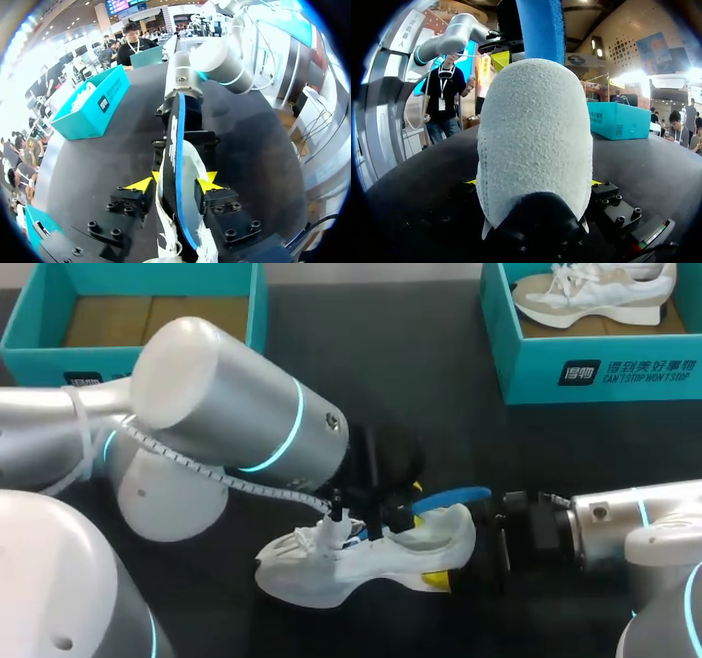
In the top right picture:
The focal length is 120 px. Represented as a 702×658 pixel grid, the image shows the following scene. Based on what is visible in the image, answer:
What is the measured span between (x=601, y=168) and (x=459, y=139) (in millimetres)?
443

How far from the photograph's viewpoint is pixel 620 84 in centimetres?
404.6

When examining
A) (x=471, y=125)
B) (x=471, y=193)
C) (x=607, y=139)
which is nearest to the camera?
(x=471, y=193)

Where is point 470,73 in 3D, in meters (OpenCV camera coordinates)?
(-0.809, -0.773, 1.145)

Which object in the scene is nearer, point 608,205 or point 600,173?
point 608,205

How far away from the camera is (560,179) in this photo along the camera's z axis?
4.8 centimetres

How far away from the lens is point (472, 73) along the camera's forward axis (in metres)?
1.182

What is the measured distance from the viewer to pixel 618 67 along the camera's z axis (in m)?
3.795

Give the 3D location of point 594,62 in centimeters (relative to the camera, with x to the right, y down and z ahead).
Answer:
(317.0, -378.7, 458.1)

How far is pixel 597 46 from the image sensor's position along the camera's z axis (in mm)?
4092

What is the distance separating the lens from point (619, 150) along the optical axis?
270mm

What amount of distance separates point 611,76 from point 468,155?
6.390 m

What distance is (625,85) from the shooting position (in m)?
3.928

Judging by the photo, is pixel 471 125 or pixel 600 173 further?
pixel 471 125

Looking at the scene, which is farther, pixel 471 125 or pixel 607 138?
pixel 471 125

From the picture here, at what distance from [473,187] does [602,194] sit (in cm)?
9.2

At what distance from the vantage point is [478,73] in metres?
3.801

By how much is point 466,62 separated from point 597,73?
594.8 centimetres

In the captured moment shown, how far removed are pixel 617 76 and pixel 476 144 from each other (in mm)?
6321

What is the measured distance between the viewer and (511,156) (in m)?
0.048

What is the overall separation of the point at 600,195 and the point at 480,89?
486.2 centimetres

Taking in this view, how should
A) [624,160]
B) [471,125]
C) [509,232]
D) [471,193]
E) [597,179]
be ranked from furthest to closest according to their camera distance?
[471,125] → [624,160] → [597,179] → [471,193] → [509,232]

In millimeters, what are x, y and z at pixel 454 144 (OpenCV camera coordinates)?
(-261, 31, 311)
